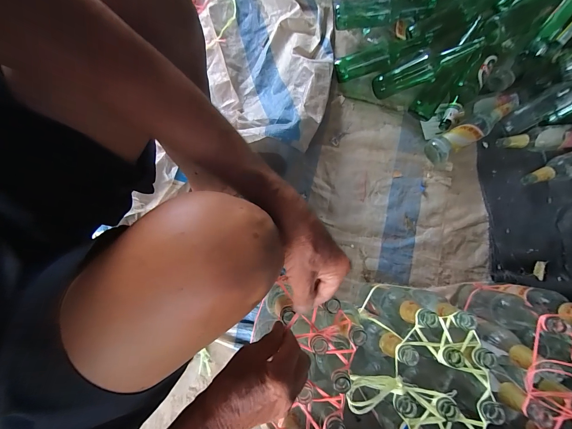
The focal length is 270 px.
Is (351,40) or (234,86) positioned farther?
(351,40)

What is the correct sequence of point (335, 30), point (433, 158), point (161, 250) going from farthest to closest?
1. point (335, 30)
2. point (433, 158)
3. point (161, 250)

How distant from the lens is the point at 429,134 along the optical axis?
0.819 m

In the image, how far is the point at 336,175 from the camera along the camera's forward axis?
30.38 inches

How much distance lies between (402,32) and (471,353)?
912mm

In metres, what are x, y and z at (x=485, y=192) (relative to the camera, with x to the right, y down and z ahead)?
(0.583, -0.065, 0.785)

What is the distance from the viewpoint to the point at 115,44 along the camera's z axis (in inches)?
8.06

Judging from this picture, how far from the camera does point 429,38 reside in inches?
30.49

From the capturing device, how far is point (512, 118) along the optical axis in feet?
2.587

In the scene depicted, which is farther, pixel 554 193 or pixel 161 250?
pixel 554 193

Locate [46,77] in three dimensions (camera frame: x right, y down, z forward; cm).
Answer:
(-18.9, -10.8, 21.2)

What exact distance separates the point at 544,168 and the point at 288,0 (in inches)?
37.48

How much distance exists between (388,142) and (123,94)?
74.1 cm

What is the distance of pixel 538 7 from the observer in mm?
713

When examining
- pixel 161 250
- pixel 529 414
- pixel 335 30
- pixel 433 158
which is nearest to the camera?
pixel 161 250

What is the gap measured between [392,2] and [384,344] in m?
0.921

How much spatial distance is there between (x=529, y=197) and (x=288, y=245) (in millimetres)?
842

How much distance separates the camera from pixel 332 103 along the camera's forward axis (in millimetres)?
830

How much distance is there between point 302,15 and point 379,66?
1.055ft

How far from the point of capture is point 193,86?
238 mm

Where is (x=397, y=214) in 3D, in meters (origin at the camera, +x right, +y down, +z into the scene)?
(0.311, 0.001, 0.747)

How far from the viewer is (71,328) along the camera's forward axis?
19.6 centimetres

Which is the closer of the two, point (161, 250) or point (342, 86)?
point (161, 250)
